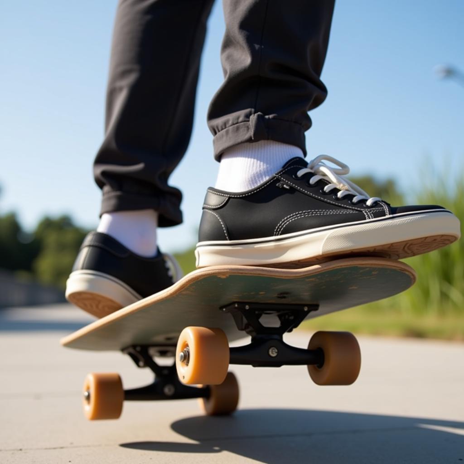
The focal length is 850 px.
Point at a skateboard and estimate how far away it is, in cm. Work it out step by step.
Position in the image: (234, 318)
Edges: (89, 374), (414, 279)
Size in pixels = √((414 - 89)² + (374 - 279)²) = 339 px
True size ≈ 38.4 cm
Distance = focal length × true size / size in pixels = 850 × 38.4 / 339 = 96.3 cm
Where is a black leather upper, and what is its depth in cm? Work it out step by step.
Position in the image: (284, 208)
Edges: (202, 213), (440, 208)
Size in pixels = √((440 - 202)² + (213 - 208)²) = 238 px
True size ≈ 26.1 cm
Distance = focal length × true size / size in pixels = 850 × 26.1 / 238 = 93.2 cm
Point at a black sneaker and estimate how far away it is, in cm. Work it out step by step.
Position in the image: (314, 221)
Edges: (200, 221), (459, 221)
Size in pixels = 459 - 200 = 259 px
True size ≈ 27.8 cm
Distance = focal length × true size / size in pixels = 850 × 27.8 / 259 = 91.2 cm
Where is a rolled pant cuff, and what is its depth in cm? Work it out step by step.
Position in the image: (259, 133)
Edges: (213, 137), (306, 129)
Size in pixels = √((306 - 213)² + (137 - 129)²) = 93 px
True size ≈ 10.5 cm
Distance = focal length × true size / size in pixels = 850 × 10.5 / 93 = 96.0 cm
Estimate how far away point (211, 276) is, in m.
0.854
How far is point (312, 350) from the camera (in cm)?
99.2
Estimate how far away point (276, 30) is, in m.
0.955
